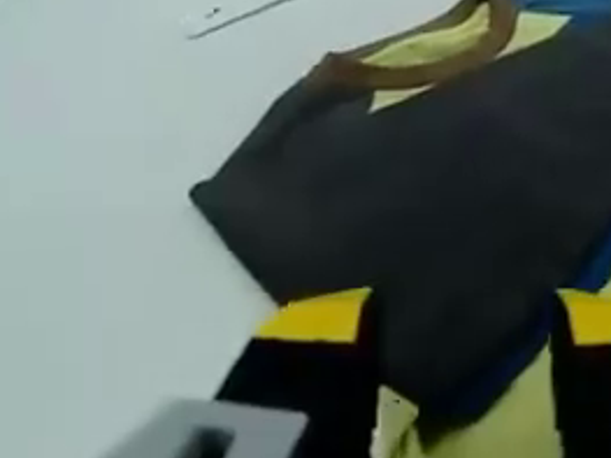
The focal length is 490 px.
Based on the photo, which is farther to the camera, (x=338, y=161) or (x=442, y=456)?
(x=338, y=161)

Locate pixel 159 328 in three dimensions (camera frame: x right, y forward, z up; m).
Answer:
(-0.065, 0.205, -0.046)

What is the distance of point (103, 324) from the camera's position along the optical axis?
215 millimetres

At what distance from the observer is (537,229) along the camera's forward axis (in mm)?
174

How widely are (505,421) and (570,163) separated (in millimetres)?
116

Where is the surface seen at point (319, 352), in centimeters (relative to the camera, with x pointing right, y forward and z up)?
(0.2, 10.1, -2.6)

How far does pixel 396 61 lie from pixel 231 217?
133 millimetres

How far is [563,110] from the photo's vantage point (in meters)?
0.21

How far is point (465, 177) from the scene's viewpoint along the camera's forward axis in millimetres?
201

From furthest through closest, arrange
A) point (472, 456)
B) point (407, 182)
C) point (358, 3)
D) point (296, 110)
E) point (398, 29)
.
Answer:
point (358, 3), point (398, 29), point (296, 110), point (407, 182), point (472, 456)

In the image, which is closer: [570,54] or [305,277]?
[305,277]

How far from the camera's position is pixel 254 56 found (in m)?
0.33

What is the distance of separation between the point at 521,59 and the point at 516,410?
0.19 metres

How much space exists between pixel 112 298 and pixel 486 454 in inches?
6.71

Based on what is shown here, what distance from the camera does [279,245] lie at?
0.689ft

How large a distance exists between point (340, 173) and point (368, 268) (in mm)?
57

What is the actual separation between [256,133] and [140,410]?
15.6 cm

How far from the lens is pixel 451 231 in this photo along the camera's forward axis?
187 mm

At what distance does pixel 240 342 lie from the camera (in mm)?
191

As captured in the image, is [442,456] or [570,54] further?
[570,54]

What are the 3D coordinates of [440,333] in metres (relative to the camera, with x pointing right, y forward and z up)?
(0.044, 0.163, -0.037)

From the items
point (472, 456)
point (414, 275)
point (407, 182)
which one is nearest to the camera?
point (472, 456)

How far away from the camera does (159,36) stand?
393mm
